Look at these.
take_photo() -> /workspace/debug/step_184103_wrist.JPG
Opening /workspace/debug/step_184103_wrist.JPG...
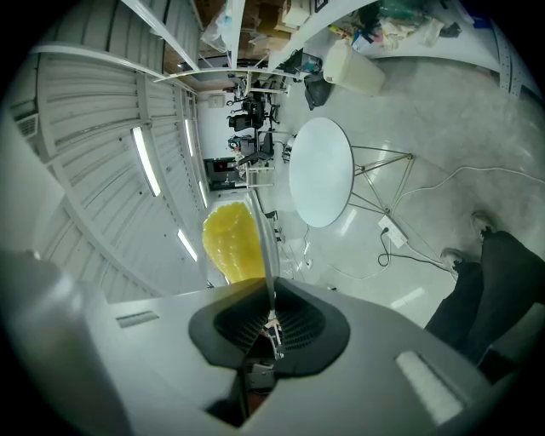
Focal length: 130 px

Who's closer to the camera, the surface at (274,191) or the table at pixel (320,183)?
the table at pixel (320,183)
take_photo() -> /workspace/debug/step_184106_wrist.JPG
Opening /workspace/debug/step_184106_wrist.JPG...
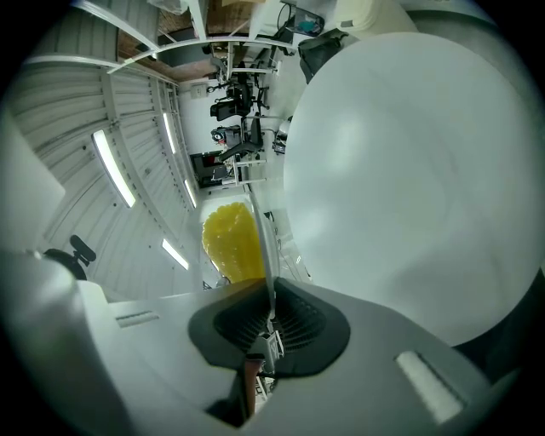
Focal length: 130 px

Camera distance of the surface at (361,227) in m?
about 0.16 m
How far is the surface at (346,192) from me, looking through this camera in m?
about 0.18 m
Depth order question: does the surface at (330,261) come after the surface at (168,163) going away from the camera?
no
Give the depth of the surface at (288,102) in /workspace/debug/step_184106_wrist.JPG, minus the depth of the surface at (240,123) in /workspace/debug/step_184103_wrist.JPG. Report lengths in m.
-1.19 m
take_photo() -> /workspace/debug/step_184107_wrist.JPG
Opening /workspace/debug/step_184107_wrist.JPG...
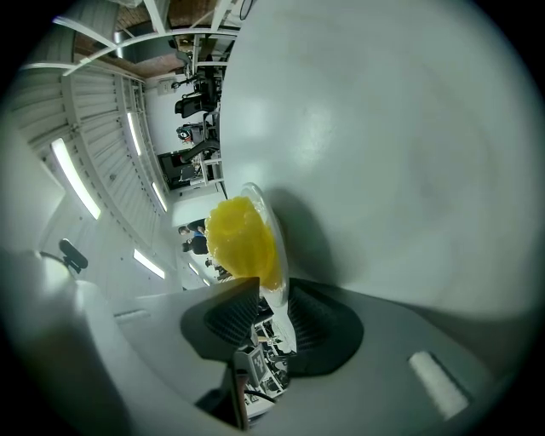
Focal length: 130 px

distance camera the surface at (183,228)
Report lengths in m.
about 2.47 m
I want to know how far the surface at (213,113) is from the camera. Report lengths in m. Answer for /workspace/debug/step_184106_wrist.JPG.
about 1.95 m
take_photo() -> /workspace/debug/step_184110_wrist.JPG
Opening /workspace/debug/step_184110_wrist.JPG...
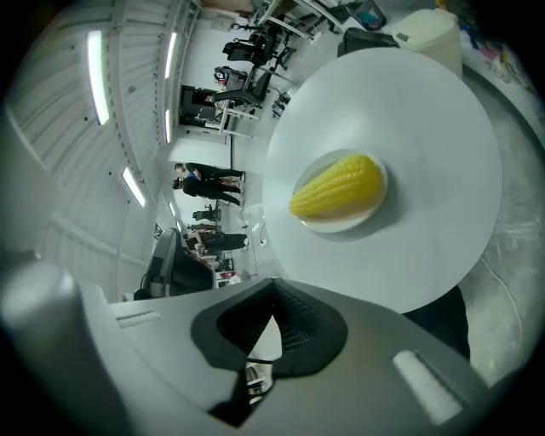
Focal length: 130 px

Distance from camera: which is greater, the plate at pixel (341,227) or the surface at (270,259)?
the surface at (270,259)
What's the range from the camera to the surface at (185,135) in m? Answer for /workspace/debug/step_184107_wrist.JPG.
about 2.08 m
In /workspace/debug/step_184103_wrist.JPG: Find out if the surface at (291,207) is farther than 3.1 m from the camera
no
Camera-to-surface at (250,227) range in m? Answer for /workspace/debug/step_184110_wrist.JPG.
about 2.31 m
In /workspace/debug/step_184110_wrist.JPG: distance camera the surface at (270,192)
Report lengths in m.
about 0.37 m
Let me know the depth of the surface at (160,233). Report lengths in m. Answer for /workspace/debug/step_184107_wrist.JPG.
about 3.32 m
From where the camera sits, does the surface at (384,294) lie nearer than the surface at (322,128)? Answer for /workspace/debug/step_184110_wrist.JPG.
yes
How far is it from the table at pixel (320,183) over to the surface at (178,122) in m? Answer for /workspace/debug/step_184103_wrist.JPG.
about 4.72 m
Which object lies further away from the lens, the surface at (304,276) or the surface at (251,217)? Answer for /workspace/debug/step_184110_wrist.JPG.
the surface at (251,217)
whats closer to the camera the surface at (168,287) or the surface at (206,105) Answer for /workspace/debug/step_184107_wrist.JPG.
the surface at (206,105)
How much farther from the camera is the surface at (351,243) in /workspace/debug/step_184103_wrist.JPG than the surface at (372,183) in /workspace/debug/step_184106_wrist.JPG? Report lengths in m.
0.96 m
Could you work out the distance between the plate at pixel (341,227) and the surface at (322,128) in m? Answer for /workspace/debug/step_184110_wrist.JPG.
about 0.18 m
